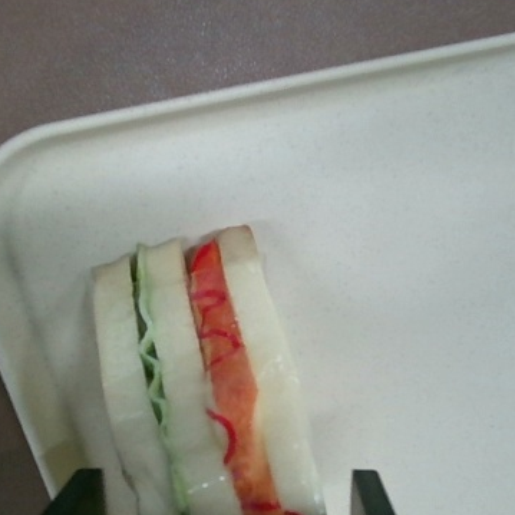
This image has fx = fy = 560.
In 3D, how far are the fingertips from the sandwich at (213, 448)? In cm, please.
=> 3.9 cm
